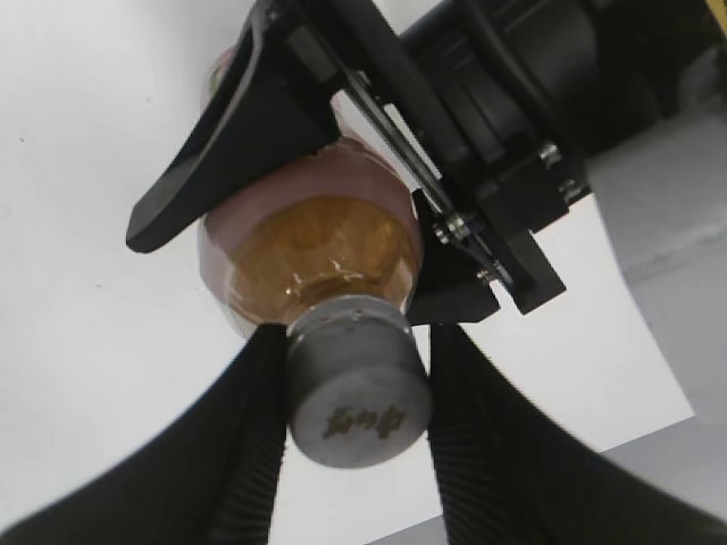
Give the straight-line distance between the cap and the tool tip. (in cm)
1.7 cm
